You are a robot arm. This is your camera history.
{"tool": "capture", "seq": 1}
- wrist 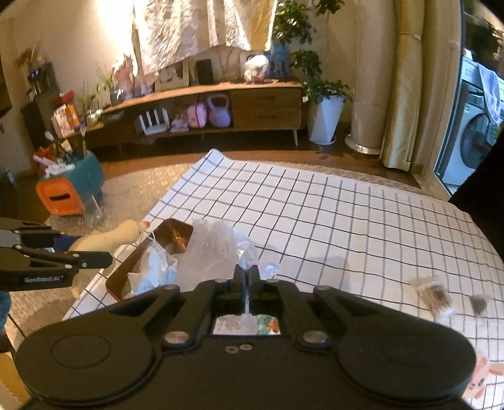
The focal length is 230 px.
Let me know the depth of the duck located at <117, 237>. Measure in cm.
Approximately 24.1 cm
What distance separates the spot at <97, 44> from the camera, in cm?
Approximately 138.4 cm
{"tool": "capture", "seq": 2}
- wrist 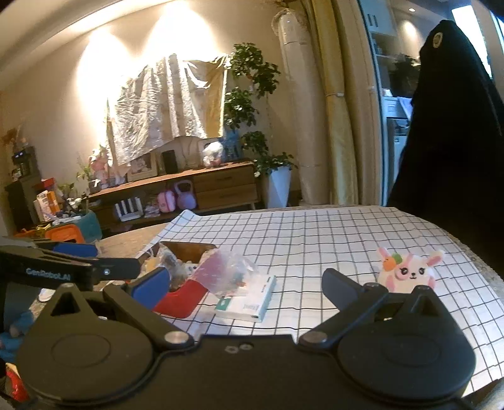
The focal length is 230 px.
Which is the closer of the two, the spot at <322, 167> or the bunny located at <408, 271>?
The bunny located at <408, 271>
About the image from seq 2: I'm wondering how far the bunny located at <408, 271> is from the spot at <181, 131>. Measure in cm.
Approximately 199.5 cm
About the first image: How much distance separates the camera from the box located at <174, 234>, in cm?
Approximately 44.4 cm
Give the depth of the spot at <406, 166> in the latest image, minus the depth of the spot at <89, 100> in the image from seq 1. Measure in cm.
-102.4 cm
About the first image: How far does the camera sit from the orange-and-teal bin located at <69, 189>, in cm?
Approximately 48.1 cm
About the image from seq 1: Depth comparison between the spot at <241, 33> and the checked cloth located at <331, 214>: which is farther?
The spot at <241, 33>
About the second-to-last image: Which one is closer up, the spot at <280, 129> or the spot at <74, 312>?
The spot at <74, 312>
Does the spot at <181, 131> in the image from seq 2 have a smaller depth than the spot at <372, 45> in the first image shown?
No
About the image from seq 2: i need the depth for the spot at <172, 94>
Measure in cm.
Approximately 177.2 cm
